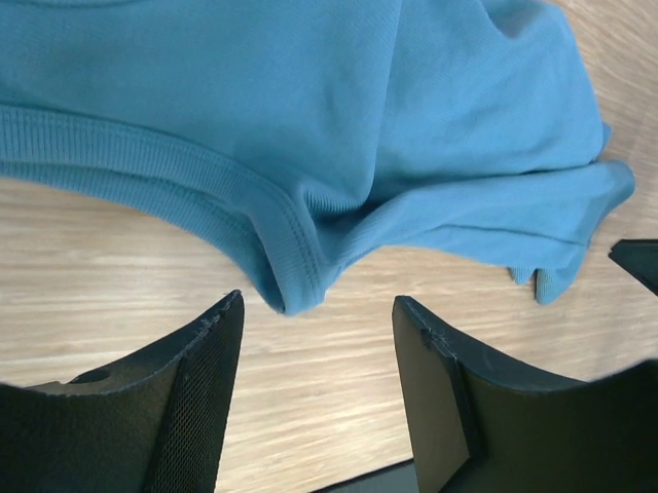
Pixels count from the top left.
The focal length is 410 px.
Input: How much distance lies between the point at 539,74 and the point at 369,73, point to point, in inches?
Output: Roughly 4.3 in.
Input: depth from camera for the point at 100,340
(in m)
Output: Roughly 0.189 m.
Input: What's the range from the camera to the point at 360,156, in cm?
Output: Roughly 18.7 cm.
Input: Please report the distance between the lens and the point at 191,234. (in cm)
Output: Roughly 19.4 cm.
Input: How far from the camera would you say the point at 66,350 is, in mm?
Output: Roughly 183 mm.
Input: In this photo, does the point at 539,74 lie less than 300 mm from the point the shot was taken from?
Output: Yes.
